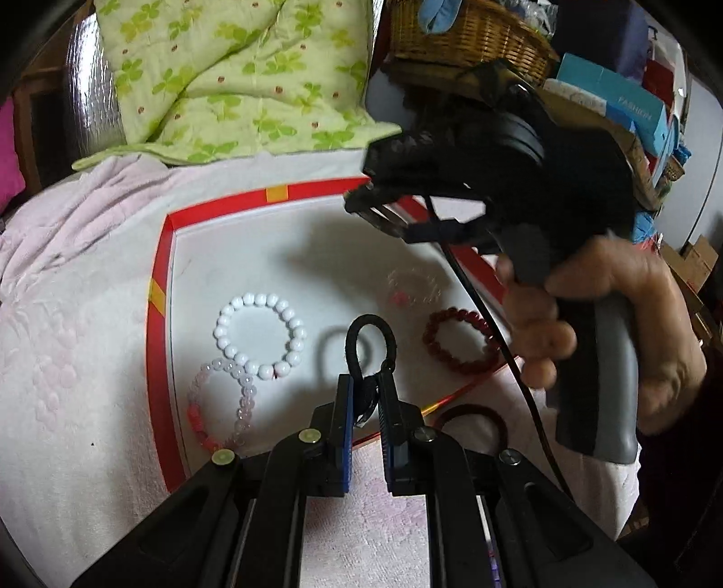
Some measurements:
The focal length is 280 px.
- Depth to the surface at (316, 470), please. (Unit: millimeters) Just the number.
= 66
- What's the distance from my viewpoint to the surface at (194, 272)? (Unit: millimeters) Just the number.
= 208
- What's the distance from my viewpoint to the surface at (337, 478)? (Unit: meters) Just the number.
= 0.062
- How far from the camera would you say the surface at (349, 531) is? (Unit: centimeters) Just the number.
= 10.8
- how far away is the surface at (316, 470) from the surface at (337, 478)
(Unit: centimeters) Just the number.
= 0.7
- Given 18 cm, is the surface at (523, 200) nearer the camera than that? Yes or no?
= yes
